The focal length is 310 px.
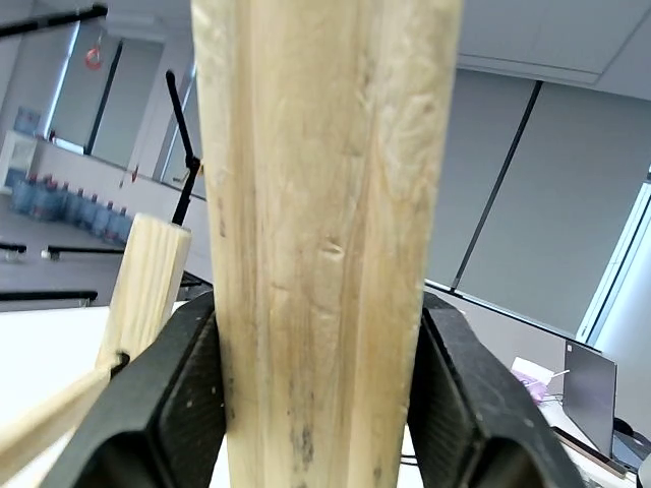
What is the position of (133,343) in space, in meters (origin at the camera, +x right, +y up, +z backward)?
(-0.144, -0.058, -0.233)

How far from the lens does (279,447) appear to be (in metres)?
0.074

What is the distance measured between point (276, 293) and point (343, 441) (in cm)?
3.8

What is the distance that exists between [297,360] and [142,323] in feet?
0.703

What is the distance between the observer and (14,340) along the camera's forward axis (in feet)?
1.288

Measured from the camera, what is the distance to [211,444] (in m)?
0.068

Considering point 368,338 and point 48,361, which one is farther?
point 48,361

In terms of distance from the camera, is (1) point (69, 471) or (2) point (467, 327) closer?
(1) point (69, 471)

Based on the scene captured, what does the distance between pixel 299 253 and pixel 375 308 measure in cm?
1.9

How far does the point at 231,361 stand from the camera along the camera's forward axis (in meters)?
0.071

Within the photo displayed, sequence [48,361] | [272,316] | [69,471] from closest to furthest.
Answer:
[69,471], [272,316], [48,361]

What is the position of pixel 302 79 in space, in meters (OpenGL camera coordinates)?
(-0.004, 0.033, -0.055)

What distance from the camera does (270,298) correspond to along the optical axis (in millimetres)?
65

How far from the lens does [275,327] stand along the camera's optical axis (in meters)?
0.066

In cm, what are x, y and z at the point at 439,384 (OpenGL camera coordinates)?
(2.2, -2.3, -6.0)

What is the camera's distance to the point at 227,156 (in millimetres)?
61

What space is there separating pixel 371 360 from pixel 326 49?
5.9 centimetres

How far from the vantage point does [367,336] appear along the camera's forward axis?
0.209ft

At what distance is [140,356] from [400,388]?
0.175 ft

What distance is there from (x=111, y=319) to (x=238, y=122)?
0.781 feet

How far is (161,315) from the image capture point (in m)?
0.238

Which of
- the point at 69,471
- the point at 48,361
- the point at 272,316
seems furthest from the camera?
the point at 48,361

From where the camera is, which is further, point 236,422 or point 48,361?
point 48,361
